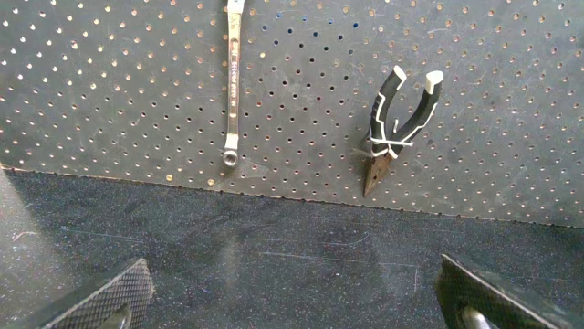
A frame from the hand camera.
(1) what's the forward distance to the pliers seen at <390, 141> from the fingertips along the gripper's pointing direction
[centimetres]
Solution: 22.6 centimetres
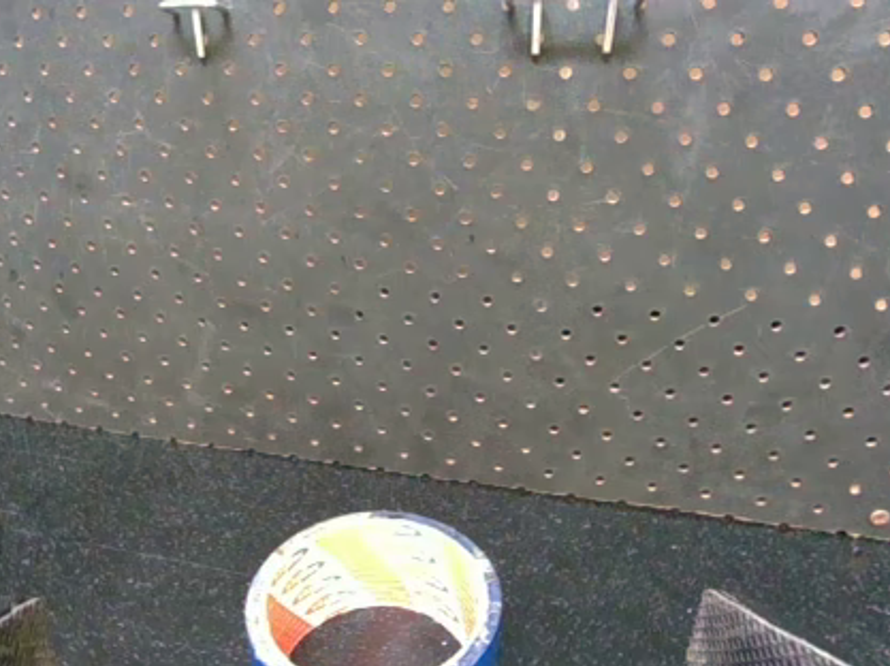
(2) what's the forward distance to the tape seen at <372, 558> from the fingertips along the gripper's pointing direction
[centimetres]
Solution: 14.5 centimetres
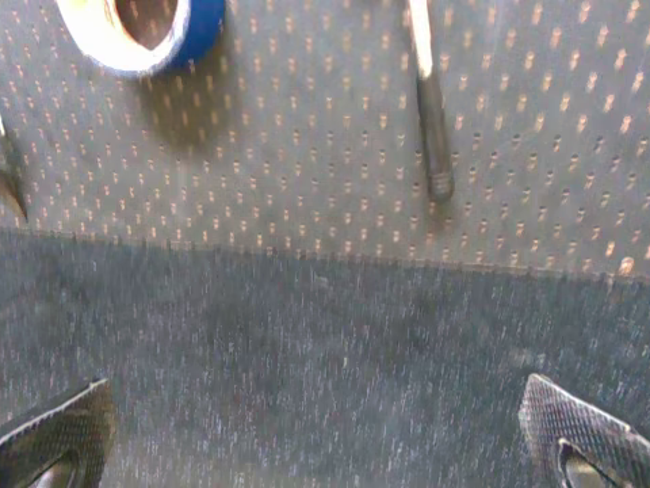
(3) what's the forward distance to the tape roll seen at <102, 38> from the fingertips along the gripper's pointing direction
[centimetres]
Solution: 25.0 centimetres
